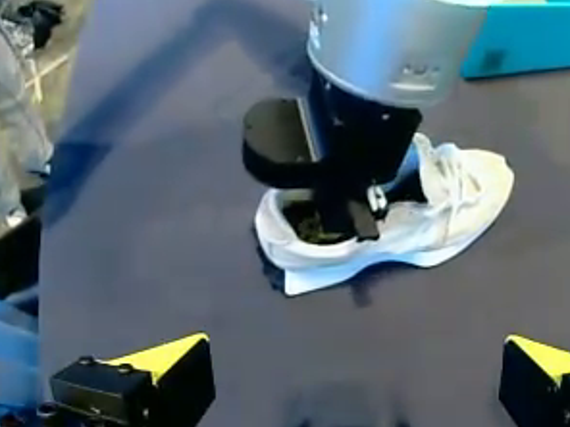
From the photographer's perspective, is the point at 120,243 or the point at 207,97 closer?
the point at 120,243

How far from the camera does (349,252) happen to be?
361 millimetres

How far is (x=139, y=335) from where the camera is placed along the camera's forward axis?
427 mm

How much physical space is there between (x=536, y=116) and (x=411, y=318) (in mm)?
351

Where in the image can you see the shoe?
[459,200]

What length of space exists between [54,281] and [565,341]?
2.042 feet

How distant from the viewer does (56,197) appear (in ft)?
1.731

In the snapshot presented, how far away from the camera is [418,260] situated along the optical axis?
41.2 centimetres

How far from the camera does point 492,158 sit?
40.0 cm

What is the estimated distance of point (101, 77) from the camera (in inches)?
24.81

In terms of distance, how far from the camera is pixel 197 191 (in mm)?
499

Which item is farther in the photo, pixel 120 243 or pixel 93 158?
pixel 93 158

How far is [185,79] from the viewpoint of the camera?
1.949ft

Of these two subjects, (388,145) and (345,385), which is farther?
(345,385)

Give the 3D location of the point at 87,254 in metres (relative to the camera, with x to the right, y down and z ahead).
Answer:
(-0.258, 0.054, 0.480)

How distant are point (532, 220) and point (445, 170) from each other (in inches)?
6.39

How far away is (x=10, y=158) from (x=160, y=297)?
1.375 metres

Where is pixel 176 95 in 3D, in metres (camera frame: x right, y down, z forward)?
(-0.169, -0.175, 0.581)
